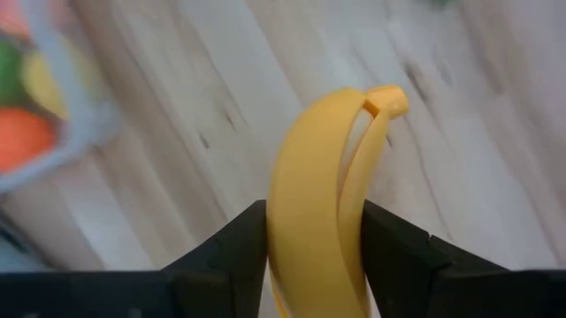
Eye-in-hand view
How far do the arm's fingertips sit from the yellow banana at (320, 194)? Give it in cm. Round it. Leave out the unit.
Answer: 3
